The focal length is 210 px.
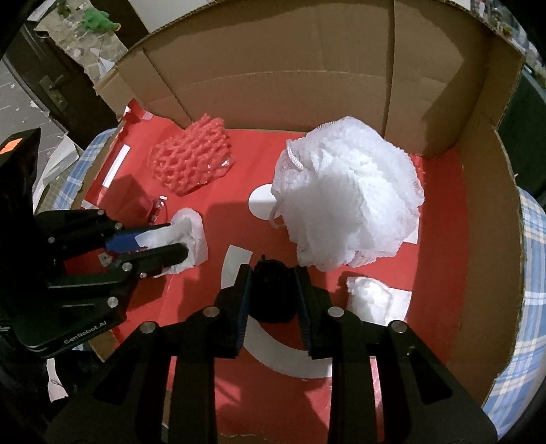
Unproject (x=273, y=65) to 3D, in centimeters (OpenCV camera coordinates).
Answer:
(0.2, -11.5, 12.9)

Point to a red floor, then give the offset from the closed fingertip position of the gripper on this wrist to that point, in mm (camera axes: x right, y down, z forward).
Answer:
(441, 259), offset (114, -8, -23)

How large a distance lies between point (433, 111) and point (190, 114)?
243mm

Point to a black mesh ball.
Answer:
[273, 293]

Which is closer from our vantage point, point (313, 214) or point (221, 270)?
point (313, 214)

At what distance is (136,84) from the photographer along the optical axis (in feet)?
0.574

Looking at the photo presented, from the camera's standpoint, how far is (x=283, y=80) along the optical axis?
140 millimetres

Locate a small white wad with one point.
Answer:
(369, 297)

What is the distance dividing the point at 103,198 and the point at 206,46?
202 mm

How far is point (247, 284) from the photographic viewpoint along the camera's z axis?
0.100 m

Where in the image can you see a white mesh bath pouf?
[348, 202]

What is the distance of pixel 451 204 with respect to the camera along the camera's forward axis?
11.2 centimetres

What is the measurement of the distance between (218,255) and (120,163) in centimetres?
18.1

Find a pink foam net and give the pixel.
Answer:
[191, 161]

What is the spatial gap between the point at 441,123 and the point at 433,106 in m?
0.017

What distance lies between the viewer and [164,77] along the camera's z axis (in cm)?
16.3

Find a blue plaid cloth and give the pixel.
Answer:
(526, 272)

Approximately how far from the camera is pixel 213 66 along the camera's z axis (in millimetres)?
142

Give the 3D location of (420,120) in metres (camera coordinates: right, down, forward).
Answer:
(0.112, -0.074, 0.117)

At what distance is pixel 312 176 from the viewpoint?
104 mm

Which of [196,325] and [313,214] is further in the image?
[313,214]

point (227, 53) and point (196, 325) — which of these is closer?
point (196, 325)

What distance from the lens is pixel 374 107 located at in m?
0.131
